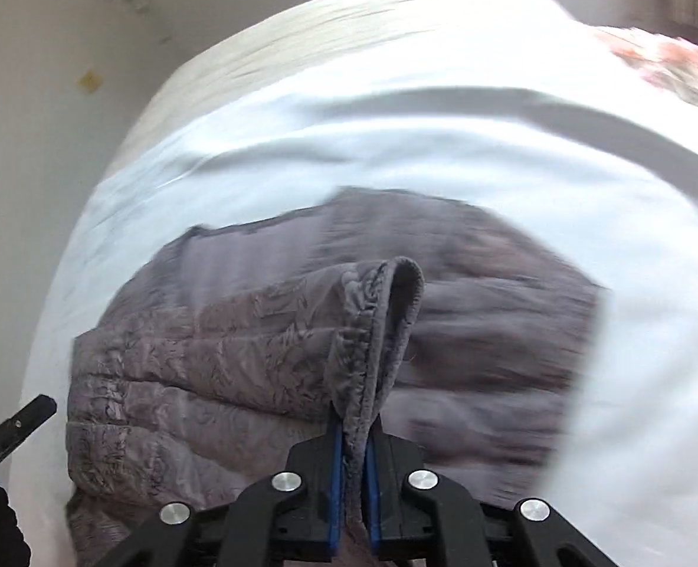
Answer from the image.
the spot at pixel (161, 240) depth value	15.6 in.
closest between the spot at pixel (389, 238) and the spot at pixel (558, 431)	The spot at pixel (558, 431).
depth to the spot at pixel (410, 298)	4.5 in.
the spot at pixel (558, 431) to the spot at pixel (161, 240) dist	17.1 in.
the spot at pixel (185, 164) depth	18.2 in.
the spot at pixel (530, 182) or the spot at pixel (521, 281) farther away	The spot at pixel (530, 182).
